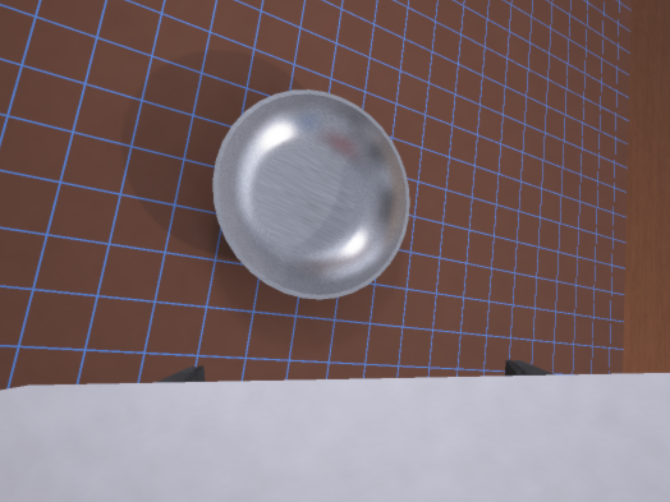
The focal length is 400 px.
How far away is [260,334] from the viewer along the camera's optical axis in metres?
0.281

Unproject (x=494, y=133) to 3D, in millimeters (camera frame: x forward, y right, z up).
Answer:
(384, 158, 116)

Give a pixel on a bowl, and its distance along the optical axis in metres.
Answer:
(311,194), 0.297 metres

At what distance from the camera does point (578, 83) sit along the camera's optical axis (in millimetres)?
445

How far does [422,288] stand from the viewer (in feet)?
1.117

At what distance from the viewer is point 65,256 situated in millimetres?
236

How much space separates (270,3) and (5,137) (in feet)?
0.639

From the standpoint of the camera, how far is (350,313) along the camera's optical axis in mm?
311

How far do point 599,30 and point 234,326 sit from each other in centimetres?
54.3

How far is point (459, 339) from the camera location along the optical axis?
35.5 centimetres

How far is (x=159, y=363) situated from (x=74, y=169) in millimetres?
128

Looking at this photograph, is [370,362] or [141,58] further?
[370,362]

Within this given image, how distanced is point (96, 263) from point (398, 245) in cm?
19.6

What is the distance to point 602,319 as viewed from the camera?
44.2 centimetres

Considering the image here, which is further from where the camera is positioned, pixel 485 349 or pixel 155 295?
pixel 485 349

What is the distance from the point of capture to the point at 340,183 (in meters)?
0.307

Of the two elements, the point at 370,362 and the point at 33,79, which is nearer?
the point at 33,79

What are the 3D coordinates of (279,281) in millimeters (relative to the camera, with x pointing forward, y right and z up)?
(261, -36, -20)
